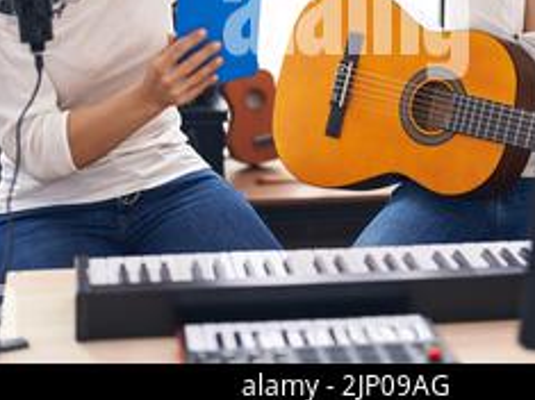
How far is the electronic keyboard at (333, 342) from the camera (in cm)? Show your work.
Opposite edges: (181, 339), (440, 339)
Physical size ≈ 32.6 cm
Size in pixels = 440 − 181 = 259 px
Focal length ≈ 1220 px
Depth = focal length × physical size ÷ size in pixels = 1220 × 32.6 ÷ 259 = 153.6 cm
